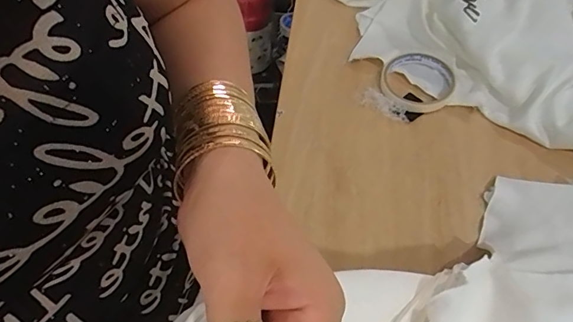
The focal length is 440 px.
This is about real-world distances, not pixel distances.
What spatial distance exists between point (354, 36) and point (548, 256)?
0.35 m

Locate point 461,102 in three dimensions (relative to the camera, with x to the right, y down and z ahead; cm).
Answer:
(20.5, -6.9, 51.0)

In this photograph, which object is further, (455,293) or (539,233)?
(539,233)

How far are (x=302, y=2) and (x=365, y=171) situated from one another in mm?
285

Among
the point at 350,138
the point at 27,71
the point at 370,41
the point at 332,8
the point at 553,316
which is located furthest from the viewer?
the point at 332,8

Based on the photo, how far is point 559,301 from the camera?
1.065 ft

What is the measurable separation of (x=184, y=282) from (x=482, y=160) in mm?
336

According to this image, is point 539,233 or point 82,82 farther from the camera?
point 539,233

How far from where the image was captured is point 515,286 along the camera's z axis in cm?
33.0

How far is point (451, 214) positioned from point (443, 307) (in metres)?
0.18

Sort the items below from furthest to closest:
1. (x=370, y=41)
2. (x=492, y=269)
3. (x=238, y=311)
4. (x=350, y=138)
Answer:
(x=370, y=41) → (x=350, y=138) → (x=492, y=269) → (x=238, y=311)

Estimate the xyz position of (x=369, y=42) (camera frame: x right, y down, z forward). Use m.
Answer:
(0.107, -0.152, 0.559)

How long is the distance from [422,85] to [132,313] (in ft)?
1.33

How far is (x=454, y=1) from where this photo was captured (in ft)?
1.68

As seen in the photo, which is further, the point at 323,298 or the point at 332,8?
the point at 332,8

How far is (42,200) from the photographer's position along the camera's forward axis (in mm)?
176

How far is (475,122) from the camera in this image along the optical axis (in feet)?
1.66

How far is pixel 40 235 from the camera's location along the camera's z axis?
7.03 inches

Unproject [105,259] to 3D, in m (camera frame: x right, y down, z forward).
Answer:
(-0.119, 0.064, 0.285)

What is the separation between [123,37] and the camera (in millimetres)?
195

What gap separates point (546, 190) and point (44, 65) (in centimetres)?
44.7

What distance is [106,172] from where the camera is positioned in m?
0.19

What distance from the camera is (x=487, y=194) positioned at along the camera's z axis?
0.45 metres
